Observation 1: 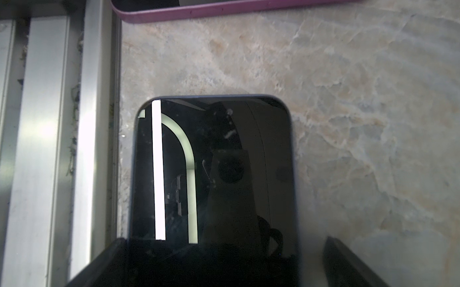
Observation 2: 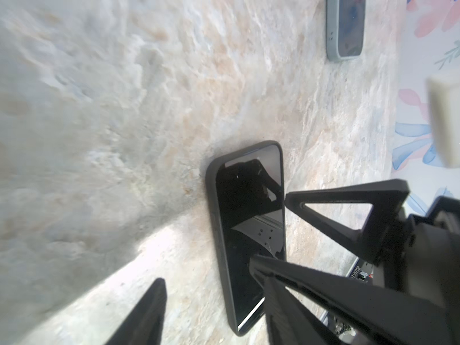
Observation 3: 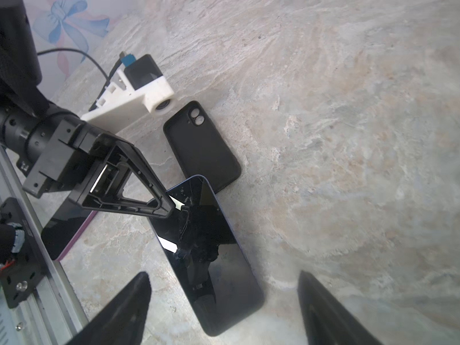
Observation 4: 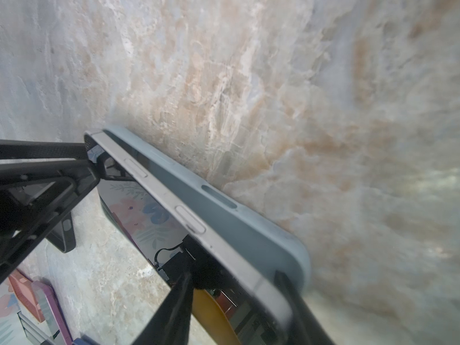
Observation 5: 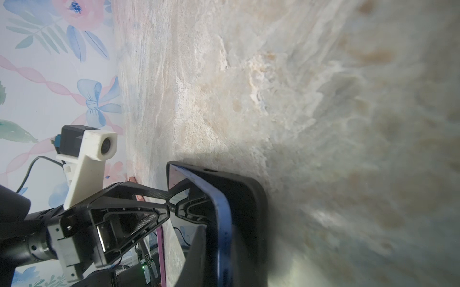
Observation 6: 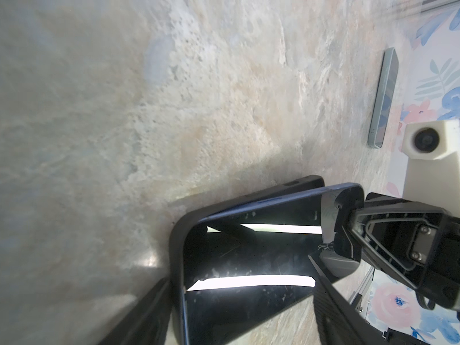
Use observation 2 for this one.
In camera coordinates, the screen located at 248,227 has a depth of 15.3 cm.
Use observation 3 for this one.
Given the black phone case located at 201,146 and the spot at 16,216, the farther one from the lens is the spot at 16,216.
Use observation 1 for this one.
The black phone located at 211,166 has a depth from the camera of 10.0 cm.
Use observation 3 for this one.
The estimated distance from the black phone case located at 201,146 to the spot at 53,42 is 51.5 cm.
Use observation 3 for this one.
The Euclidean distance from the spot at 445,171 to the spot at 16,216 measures 63.8 cm.
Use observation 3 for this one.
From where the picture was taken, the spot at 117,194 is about 19.9 cm away.
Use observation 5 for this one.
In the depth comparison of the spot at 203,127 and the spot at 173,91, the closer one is the spot at 203,127.
